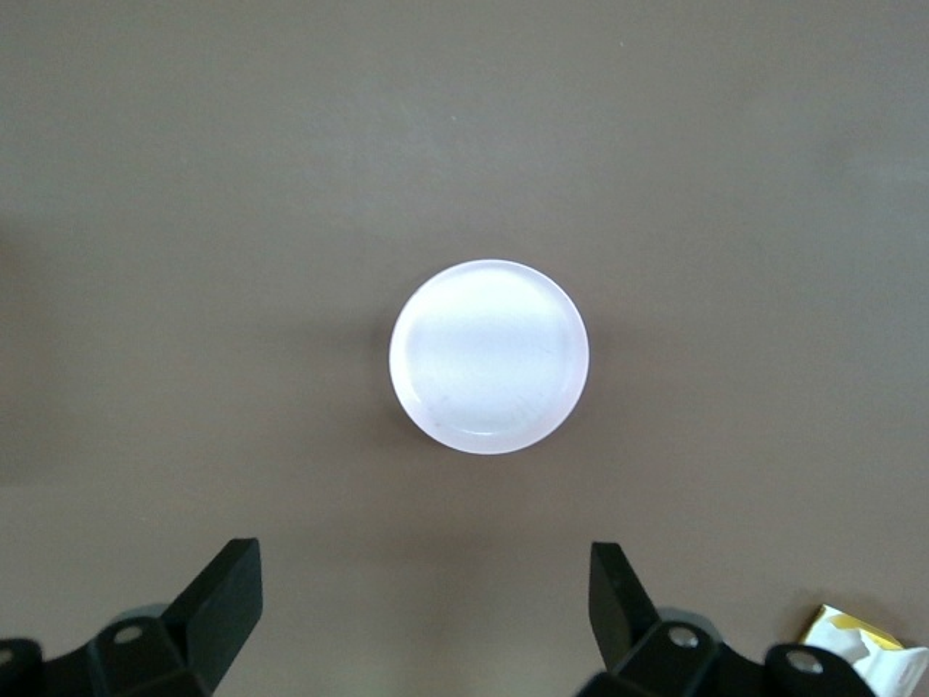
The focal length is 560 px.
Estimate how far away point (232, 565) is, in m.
0.131
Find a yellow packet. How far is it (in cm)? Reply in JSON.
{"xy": [865, 648], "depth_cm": 60.5}
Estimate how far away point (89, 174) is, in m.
0.491
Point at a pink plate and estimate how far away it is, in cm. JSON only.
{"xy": [491, 356], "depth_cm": 53.6}
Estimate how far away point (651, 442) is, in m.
0.564
